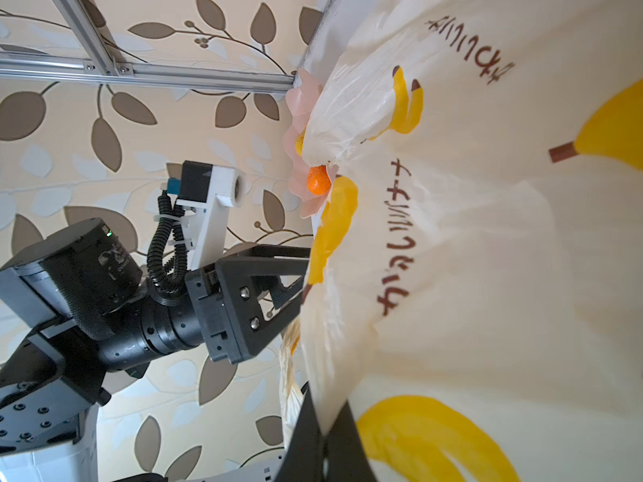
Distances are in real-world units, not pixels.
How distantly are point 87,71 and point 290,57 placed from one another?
0.479 meters

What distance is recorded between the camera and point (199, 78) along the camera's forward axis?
70.9 cm

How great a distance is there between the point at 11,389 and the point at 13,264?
0.088 meters

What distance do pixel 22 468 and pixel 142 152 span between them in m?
0.638

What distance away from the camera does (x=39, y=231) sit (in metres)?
0.598

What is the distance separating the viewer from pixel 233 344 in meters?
0.203

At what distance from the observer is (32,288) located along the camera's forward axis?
202 millimetres

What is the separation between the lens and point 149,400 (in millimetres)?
664

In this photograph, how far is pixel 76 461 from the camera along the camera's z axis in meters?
0.228

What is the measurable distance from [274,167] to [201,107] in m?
0.246

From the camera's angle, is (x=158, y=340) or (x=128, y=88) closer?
(x=158, y=340)

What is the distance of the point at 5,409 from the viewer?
0.201 metres

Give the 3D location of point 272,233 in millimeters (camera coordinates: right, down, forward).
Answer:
(-143, -20, 795)

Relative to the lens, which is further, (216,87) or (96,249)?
(216,87)

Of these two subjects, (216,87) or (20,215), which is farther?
(216,87)

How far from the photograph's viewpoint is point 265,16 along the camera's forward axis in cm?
56.3

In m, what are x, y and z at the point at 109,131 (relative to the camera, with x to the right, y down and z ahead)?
(-0.520, -0.250, 0.657)

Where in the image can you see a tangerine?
(317, 180)
